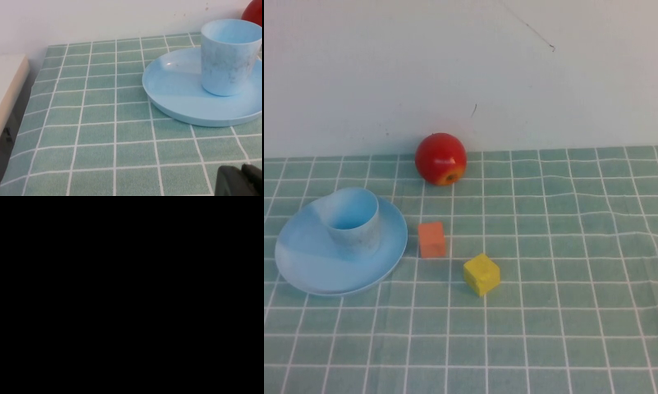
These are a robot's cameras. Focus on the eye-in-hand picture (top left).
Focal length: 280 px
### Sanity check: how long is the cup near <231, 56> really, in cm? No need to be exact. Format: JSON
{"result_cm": 9}

